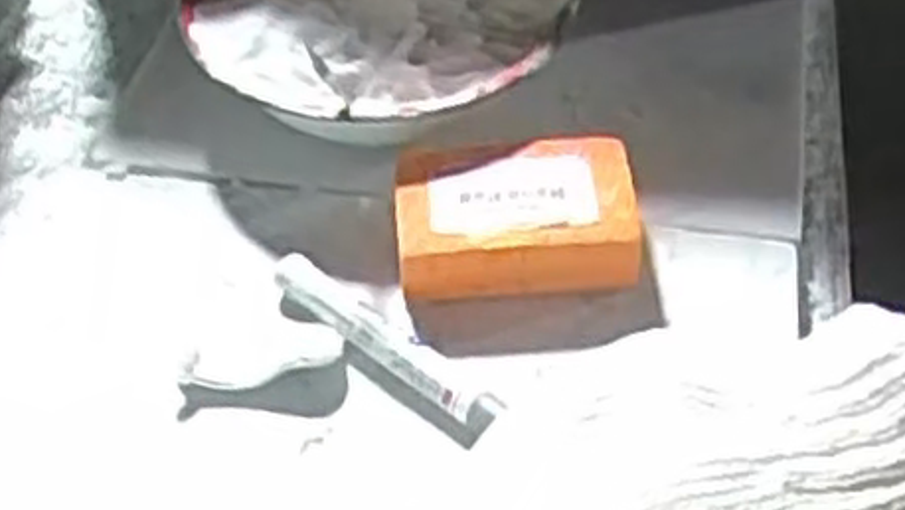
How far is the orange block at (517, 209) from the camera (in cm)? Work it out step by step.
Endpoints: (394, 231), (641, 211)
Actual size ≈ 9.8 cm
Size in pixels = √((641 − 394)² + (231 − 211)²) = 248 px
Focal length ≈ 1390 px
Distance from the camera = focal length × actual size / size in pixels = 1390 × 9.8 / 248 = 54.9 cm
